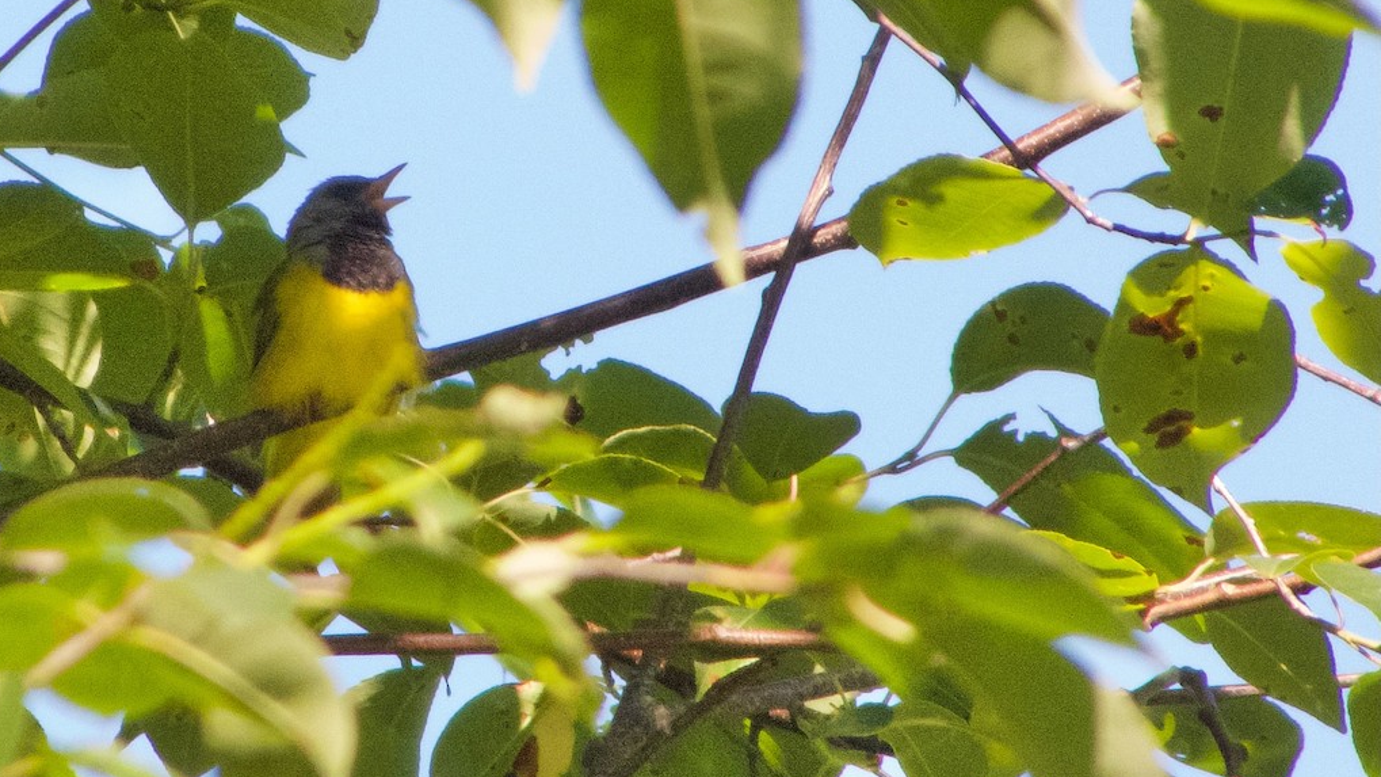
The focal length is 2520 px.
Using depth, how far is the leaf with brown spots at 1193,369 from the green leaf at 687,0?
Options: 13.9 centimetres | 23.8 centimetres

23.8 centimetres

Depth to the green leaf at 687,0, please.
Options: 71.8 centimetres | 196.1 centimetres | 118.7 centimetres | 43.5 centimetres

43.5 centimetres

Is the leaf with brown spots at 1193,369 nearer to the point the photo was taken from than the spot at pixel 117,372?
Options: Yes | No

Yes

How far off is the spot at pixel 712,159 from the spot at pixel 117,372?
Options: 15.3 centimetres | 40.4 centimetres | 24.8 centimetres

40.4 centimetres

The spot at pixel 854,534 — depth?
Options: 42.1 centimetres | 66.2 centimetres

42.1 centimetres

